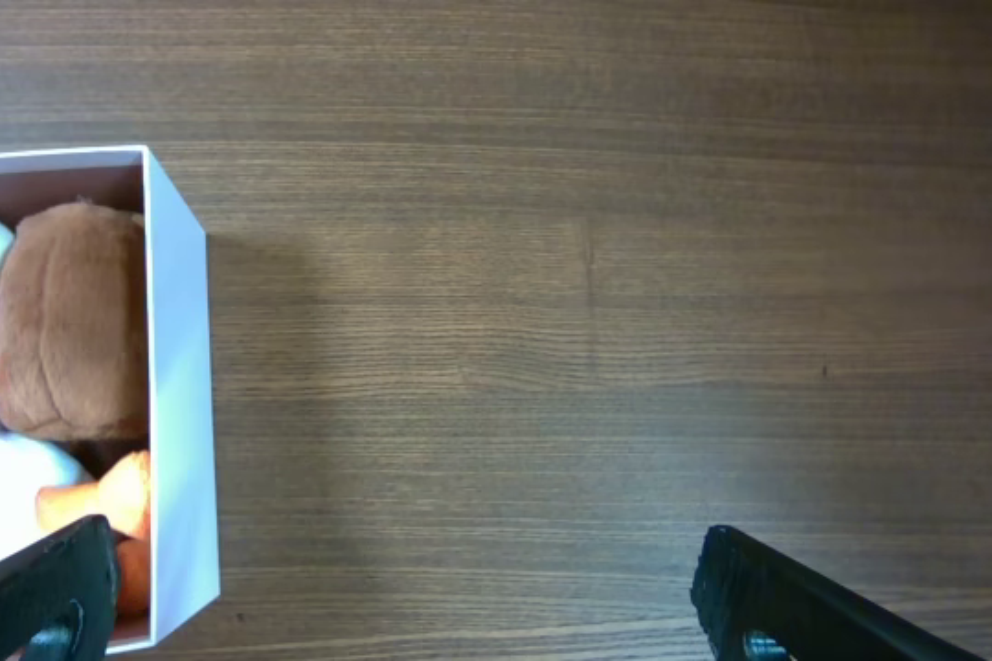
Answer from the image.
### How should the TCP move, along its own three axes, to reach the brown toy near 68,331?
137 mm left; 26 mm down; 137 mm forward

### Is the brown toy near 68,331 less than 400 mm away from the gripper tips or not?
Yep

